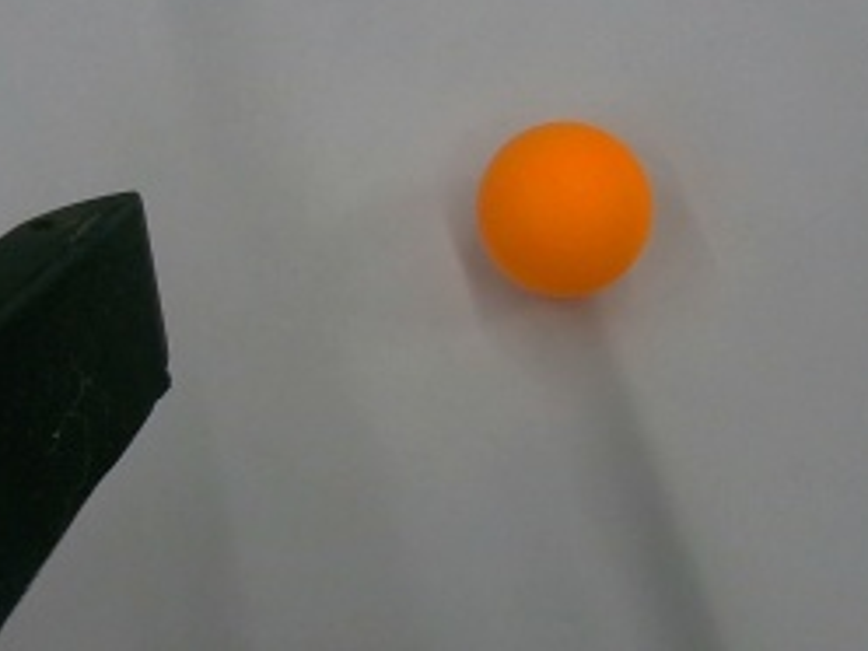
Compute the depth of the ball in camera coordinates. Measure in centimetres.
About 16.1 centimeters
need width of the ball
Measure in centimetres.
About 3.9 centimeters
